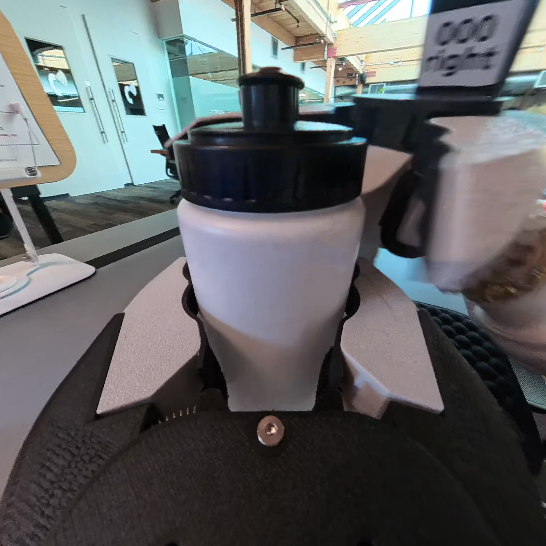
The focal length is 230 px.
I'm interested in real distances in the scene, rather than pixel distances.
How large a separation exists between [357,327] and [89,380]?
82 millimetres

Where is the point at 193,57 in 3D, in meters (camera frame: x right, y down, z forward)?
(-1.577, -4.259, 4.529)

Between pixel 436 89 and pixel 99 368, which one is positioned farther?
pixel 436 89

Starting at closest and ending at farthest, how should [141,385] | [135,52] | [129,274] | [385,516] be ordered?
[385,516], [141,385], [129,274], [135,52]

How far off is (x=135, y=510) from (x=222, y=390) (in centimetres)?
6.9

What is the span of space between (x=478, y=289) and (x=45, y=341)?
0.431 meters

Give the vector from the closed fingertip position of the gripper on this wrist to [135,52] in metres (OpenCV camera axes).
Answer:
(-2.438, -3.898, 3.910)

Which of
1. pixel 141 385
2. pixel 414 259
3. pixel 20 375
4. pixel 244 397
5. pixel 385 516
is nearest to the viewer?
pixel 385 516

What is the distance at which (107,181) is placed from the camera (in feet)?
13.699

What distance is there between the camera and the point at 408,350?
0.071 m

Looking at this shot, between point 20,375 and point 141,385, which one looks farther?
point 20,375

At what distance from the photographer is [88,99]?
3651 millimetres

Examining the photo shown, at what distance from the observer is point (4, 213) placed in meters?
1.510

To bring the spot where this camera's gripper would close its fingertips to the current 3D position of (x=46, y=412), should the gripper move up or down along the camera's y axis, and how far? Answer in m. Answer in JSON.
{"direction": "down", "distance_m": 0.044}

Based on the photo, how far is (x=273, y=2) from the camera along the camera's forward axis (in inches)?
185.40

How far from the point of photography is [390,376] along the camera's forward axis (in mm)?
64

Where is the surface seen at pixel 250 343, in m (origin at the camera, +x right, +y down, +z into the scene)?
(-0.009, 0.026, 0.086)

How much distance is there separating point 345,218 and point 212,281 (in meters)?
0.047

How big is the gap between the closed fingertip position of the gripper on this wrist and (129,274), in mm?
350

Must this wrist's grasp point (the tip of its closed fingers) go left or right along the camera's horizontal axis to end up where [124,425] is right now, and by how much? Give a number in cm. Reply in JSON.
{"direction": "left", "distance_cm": 3.4}

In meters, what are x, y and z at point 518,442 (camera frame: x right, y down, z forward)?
(0.177, 0.122, 0.165)

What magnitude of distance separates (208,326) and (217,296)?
0.022 metres

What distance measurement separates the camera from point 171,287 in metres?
0.098

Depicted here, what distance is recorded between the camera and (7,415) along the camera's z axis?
19.4 centimetres

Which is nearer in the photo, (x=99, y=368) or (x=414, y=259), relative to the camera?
(x=99, y=368)

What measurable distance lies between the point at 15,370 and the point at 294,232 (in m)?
0.334

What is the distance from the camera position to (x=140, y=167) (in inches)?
181.28
